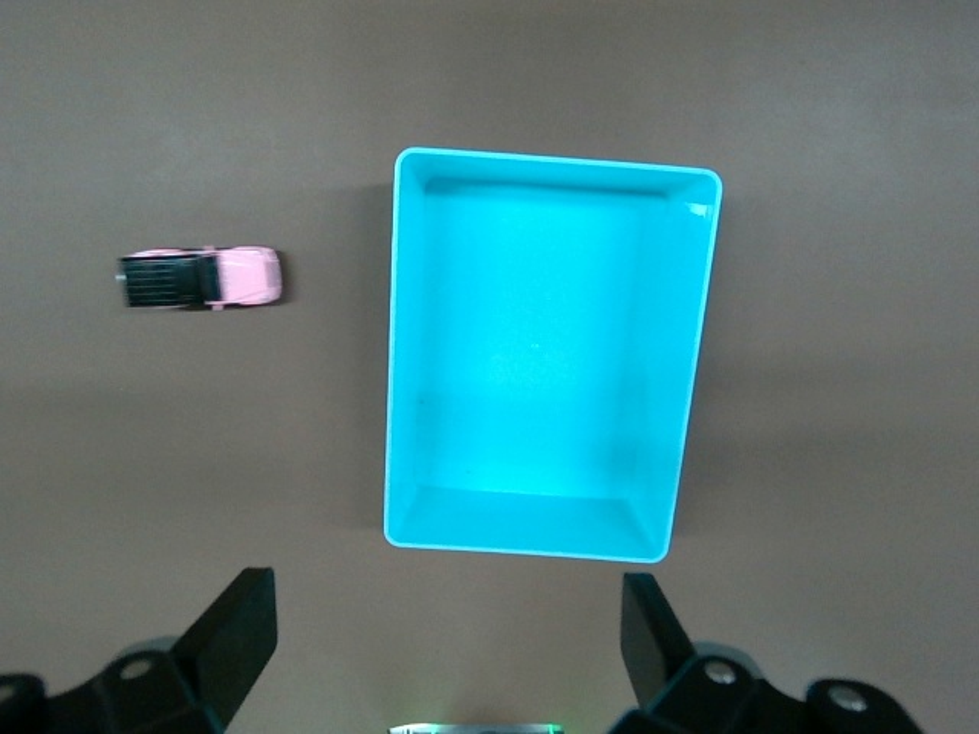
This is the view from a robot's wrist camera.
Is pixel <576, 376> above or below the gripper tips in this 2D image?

Pixel <576, 376> appears above the gripper tips in the 2D image.

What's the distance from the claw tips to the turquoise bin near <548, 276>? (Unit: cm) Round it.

The turquoise bin near <548, 276> is located 40cm from the end effector's fingertips.

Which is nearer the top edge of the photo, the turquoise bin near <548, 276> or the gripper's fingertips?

The turquoise bin near <548, 276> is nearer the top of the photo than the gripper's fingertips.

